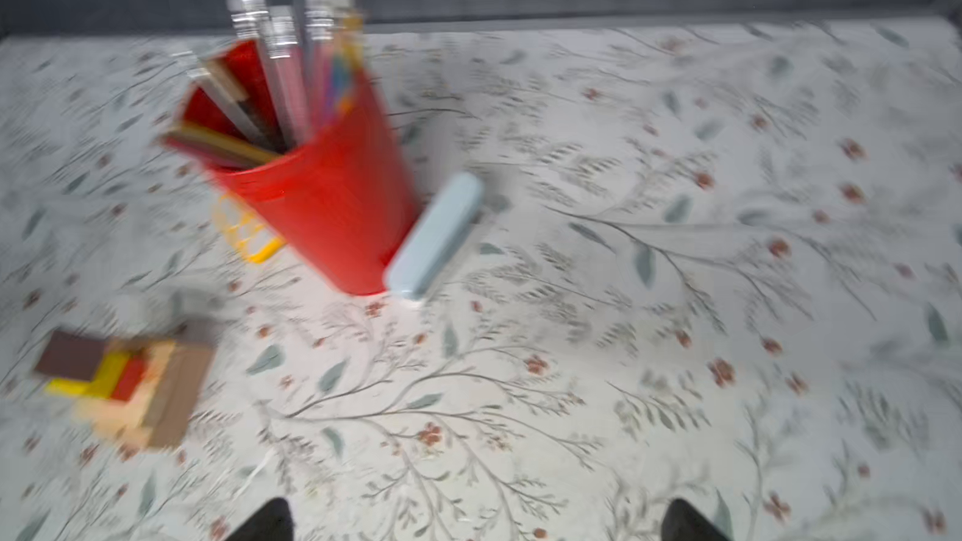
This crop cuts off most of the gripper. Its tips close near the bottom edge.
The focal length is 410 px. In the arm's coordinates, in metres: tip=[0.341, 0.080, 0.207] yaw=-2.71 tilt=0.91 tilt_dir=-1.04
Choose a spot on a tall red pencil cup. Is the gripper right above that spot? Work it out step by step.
Tall red pencil cup: pixel (330, 196)
Where the gripper would land: (513, 502)
Offset right in the image ≈ -0.095 m
Offset up in the image ≈ 0.154 m
Image right, in the arm's axes = (cos(yaw), sin(yaw)) = (cos(-2.71), sin(-2.71)) = (-0.908, -0.418)
Image up, in the arm's axes = (-sin(yaw), cos(yaw)) = (0.418, -0.908)
Move = offset right × image right + offset up × image up = -0.095 × (-0.908, -0.418) + 0.154 × (0.418, -0.908) = (0.151, -0.100) m
New position = tip + move = (0.341, 0.080) + (0.151, -0.100) = (0.492, -0.020) m
Distance to move = √(0.151² + (-0.100)²) = 0.181 m
Lined up (within 0.02 m)? 0.181 ≥ 0.02, so no
